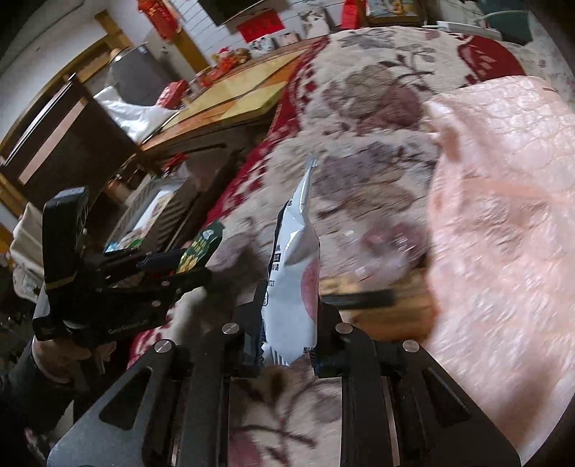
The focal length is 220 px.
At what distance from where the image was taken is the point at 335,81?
314 millimetres

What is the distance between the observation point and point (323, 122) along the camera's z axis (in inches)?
13.90

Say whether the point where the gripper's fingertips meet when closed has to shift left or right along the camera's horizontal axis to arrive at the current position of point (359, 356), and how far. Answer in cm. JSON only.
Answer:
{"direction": "right", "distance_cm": 2.4}

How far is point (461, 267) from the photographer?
0.12 metres

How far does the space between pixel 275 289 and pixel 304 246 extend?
1.9 cm

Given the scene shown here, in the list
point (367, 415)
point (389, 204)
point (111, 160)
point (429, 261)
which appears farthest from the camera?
point (111, 160)

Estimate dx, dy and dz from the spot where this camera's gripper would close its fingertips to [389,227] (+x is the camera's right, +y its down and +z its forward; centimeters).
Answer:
(7.7, -4.2, 2.5)

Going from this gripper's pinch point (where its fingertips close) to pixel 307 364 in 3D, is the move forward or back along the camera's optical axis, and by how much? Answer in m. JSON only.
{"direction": "forward", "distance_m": 0.032}

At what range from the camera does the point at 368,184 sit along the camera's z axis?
240mm

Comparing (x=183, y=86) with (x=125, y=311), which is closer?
(x=125, y=311)

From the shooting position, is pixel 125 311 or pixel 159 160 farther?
pixel 159 160

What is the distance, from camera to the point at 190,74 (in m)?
2.11

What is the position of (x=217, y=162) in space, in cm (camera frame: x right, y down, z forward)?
(-13.2, -14.4, 40.7)

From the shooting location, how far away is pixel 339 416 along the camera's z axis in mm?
127

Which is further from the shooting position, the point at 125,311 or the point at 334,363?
the point at 125,311

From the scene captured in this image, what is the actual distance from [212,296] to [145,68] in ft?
10.26

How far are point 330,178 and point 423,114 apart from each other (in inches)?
7.33

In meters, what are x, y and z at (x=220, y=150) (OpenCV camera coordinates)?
(-0.137, -0.180, 0.433)

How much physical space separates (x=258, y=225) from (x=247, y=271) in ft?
0.20

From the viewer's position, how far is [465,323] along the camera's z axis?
0.09 meters

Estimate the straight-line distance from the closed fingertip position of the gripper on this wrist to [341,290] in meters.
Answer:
0.06

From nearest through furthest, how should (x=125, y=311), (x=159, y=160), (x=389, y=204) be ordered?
(x=125, y=311) < (x=389, y=204) < (x=159, y=160)

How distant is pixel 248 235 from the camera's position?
0.27 m

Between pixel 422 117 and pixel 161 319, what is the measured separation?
0.40m

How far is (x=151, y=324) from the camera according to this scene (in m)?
0.13

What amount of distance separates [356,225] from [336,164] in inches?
3.89

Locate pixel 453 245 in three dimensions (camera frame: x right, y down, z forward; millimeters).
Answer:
(130, 8, 135)
